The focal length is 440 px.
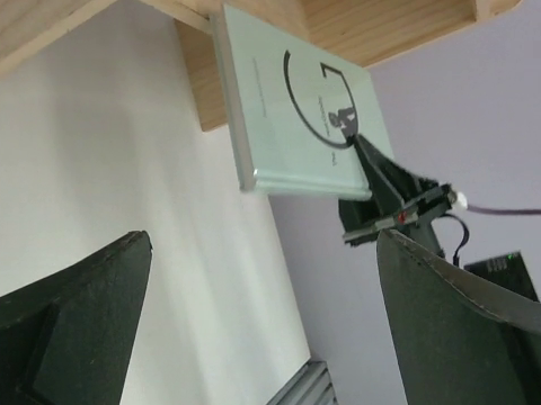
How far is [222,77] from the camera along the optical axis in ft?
1.060

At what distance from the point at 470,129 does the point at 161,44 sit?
1.714 feet

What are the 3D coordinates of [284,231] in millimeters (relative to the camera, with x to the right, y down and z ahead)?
(28, 57, 888)

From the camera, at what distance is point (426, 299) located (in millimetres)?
104

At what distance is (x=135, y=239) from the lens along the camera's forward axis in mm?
134

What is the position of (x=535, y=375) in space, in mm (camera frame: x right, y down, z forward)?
(37, 24, 64)

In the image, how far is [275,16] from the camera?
496mm

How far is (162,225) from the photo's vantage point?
1.845 feet

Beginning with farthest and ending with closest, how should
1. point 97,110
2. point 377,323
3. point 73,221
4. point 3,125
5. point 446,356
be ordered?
point 377,323, point 97,110, point 73,221, point 3,125, point 446,356

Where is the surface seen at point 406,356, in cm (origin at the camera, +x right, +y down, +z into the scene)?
(3.7, 4.2, 12.1)

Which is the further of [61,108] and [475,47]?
[475,47]

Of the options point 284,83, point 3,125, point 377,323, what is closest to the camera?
point 284,83

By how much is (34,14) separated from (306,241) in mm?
651

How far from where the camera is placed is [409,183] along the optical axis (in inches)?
17.24

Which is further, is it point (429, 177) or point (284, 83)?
point (429, 177)

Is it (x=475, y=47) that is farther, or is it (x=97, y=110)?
(x=475, y=47)

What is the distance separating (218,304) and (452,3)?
49.8 cm

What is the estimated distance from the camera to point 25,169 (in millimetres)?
407

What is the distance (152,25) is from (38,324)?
66.2 cm

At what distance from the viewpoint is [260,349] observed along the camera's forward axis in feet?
2.280

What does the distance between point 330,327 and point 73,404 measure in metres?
0.817

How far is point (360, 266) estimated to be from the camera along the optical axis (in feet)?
2.733

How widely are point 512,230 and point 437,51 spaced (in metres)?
0.323
